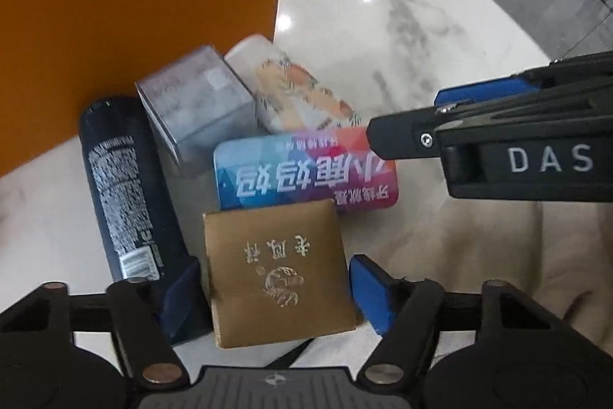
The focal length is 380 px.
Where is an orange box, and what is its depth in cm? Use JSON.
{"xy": [80, 48], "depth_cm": 14.7}
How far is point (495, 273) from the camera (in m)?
0.182
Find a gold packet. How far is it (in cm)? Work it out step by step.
Position in the image: (278, 270)
Opposite edges: (208, 283), (346, 264)
Size in the image = sqrt((346 - 208)**2 + (283 - 264)**2) = 139 px
Actual size ~ 5.1 cm
Depth = focal length * actual size / size in the image = 380 * 5.1 / 139 = 13.9 cm
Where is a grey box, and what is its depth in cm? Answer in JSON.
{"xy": [197, 108], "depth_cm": 16.5}
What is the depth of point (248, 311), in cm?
13.0
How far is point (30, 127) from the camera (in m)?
0.165
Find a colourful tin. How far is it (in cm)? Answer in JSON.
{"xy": [302, 169], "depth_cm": 15.6}
